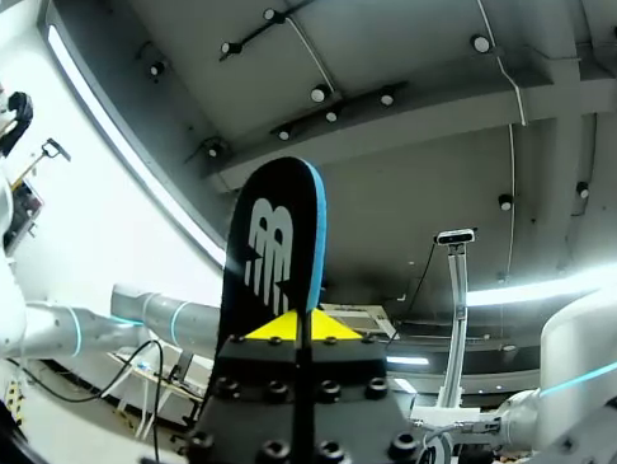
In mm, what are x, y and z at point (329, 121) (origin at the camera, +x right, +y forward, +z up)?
(177, 2070, 906)

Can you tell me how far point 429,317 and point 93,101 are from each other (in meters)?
5.513

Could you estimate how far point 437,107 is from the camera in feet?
4.976

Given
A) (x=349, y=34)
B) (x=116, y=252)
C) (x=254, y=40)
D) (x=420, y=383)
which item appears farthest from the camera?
(x=420, y=383)

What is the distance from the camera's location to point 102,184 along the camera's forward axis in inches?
89.11

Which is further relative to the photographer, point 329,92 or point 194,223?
point 194,223

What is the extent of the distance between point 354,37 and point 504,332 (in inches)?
182.00

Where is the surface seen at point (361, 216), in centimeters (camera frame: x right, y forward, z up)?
(59.9, 300.4, 17.0)

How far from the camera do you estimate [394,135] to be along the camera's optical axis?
1807mm

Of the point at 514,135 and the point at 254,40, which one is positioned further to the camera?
the point at 254,40

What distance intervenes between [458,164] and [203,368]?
3789 mm

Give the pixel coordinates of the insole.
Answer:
[272, 240]

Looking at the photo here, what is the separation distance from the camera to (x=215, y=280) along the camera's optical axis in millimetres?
3448

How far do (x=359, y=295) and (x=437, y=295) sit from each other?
1202 millimetres

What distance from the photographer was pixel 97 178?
7.242ft

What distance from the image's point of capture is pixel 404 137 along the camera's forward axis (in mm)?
1792

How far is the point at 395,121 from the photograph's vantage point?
5.643 ft

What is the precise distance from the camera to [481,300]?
217.7cm
